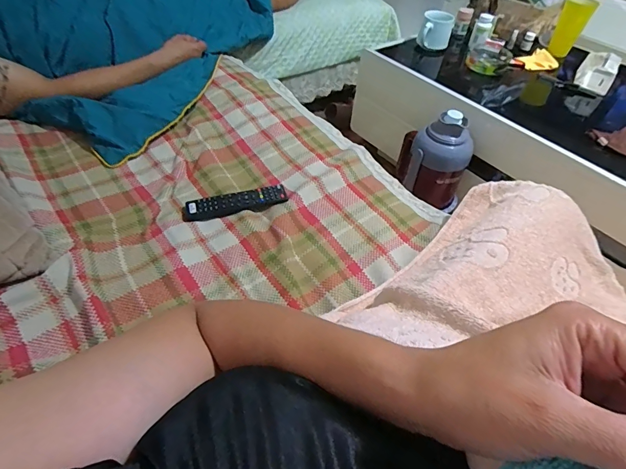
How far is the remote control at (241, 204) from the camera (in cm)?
67.0
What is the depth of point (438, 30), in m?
1.160
